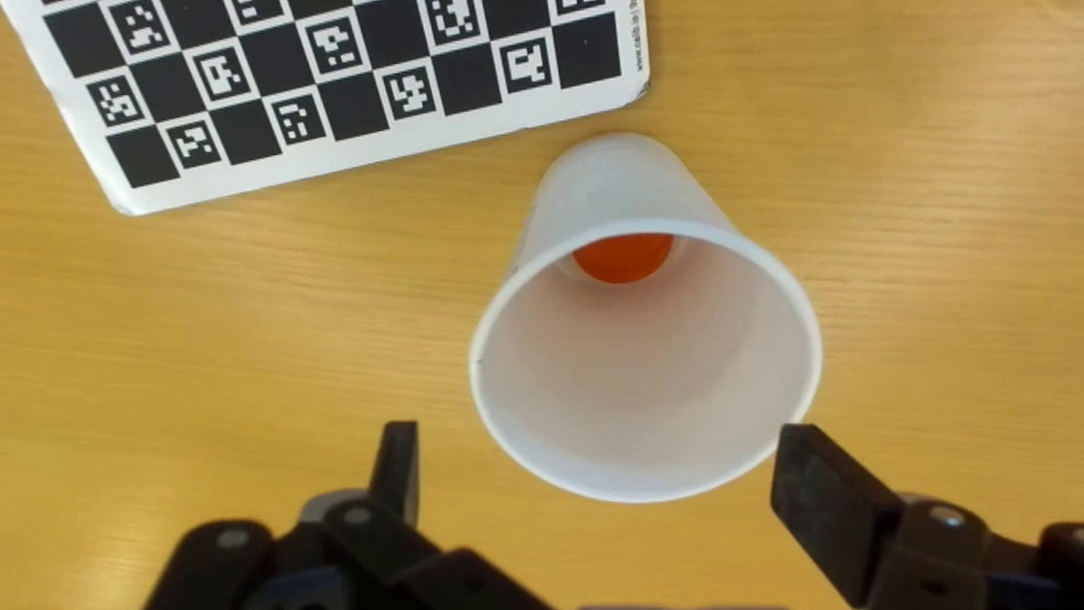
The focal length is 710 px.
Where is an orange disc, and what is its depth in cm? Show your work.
Position in the image: (623, 259)
Opposite edges: (578, 265), (669, 254)
Span in pixels = √((669 - 578)² + (265 - 254)²) = 92 px
True span ≈ 3.5 cm
Distance = focal length · true span / span in pixels = 710 · 3.5 / 92 = 27.0 cm
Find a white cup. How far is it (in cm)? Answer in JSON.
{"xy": [647, 372], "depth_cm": 23.5}
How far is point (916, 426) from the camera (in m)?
0.316
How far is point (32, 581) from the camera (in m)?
0.470
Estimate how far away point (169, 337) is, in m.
0.331
